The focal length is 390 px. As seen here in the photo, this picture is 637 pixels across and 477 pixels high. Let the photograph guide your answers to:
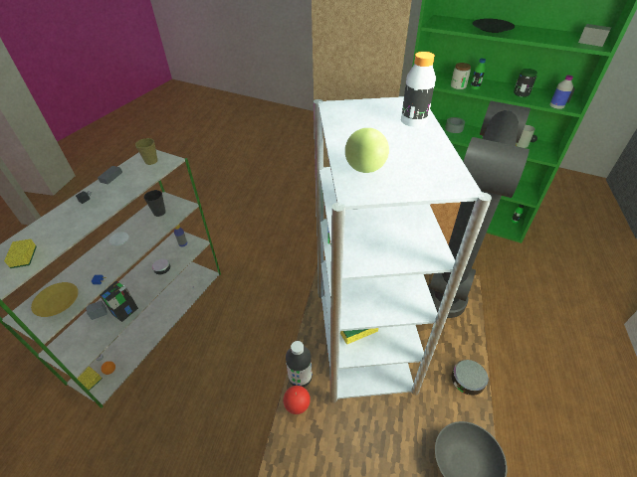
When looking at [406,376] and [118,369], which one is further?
[118,369]

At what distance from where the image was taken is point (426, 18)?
6.640 feet

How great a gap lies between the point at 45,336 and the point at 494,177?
1592 millimetres

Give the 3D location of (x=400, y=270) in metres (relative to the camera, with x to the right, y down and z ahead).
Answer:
(0.140, 0.055, 0.675)

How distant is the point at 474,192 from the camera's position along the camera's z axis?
1.879 ft

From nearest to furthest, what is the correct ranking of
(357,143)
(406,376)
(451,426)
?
(357,143) < (451,426) < (406,376)

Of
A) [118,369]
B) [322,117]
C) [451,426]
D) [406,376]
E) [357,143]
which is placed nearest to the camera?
[357,143]

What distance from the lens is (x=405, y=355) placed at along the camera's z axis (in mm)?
906

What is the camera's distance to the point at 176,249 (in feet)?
7.02

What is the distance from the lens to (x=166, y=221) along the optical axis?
6.246 ft

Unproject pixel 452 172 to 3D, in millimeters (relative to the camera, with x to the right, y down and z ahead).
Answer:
(206, -102, 609)

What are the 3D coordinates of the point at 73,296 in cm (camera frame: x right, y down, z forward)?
(-97.8, 23.2, 157.4)

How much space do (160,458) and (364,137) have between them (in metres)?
1.69

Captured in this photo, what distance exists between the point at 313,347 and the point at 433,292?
1.308 ft

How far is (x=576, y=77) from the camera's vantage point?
2010 millimetres

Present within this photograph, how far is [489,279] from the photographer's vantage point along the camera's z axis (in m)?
2.31

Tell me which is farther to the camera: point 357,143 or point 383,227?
point 383,227

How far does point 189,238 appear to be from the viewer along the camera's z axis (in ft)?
7.21

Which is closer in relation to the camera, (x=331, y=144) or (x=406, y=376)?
(x=331, y=144)

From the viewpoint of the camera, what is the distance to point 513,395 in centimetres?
182.4

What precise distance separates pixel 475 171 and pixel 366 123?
0.733ft

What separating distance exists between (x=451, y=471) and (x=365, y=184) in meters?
0.70

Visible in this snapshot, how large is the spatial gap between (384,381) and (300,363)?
0.792 ft
